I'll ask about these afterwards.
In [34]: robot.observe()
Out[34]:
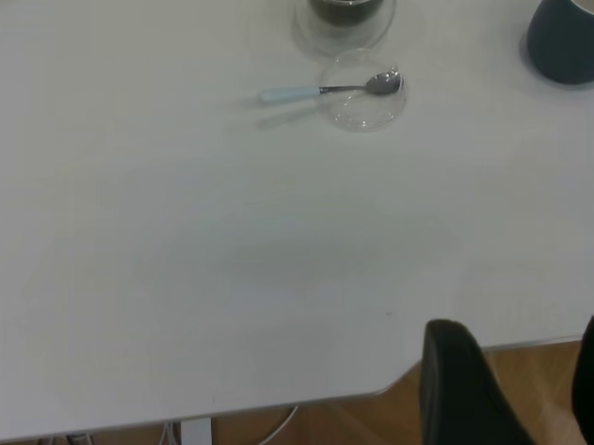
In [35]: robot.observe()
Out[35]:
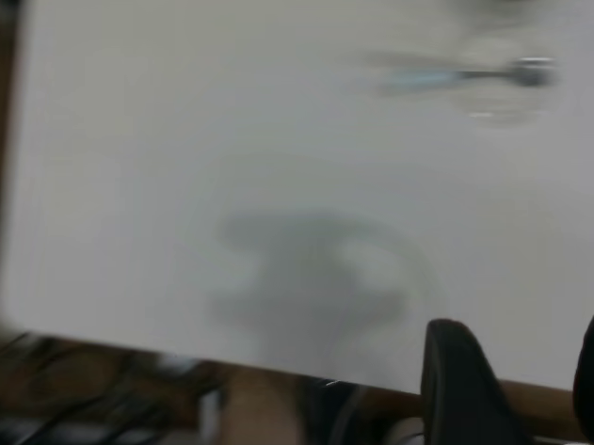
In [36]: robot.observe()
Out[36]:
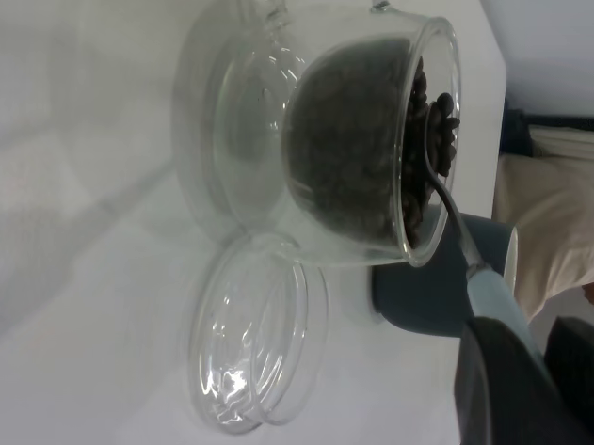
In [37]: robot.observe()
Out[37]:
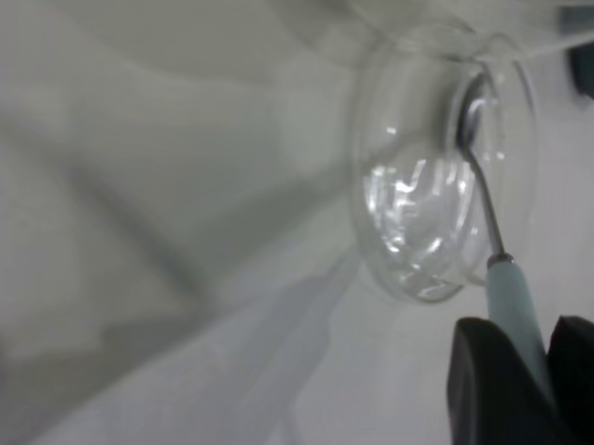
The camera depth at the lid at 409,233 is 205 mm.
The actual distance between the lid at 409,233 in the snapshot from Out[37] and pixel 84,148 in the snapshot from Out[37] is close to 126 mm.
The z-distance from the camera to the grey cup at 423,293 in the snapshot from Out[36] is 397 mm.
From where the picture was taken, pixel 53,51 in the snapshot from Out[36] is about 162 mm away.
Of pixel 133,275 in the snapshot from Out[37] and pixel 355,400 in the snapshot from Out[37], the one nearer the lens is pixel 133,275 in the snapshot from Out[37].
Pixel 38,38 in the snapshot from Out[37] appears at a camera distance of 102 mm.
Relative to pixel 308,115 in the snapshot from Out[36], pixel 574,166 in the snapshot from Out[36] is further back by 975 mm.
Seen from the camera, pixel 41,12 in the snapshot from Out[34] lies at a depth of 634 mm.
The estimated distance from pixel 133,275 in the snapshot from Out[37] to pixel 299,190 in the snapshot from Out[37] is 55 mm.
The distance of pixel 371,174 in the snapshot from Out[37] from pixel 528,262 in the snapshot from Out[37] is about 160 mm.
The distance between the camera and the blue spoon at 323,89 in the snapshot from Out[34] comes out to 580 mm.
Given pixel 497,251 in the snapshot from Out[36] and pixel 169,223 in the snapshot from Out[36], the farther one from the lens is pixel 497,251 in the snapshot from Out[36].
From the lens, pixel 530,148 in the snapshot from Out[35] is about 515 mm away.
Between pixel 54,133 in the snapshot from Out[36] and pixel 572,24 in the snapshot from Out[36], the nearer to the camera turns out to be pixel 54,133 in the snapshot from Out[36].
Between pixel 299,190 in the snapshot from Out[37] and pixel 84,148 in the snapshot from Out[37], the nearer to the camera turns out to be pixel 84,148 in the snapshot from Out[37].
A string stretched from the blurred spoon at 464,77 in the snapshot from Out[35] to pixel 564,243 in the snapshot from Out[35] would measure 173 mm.
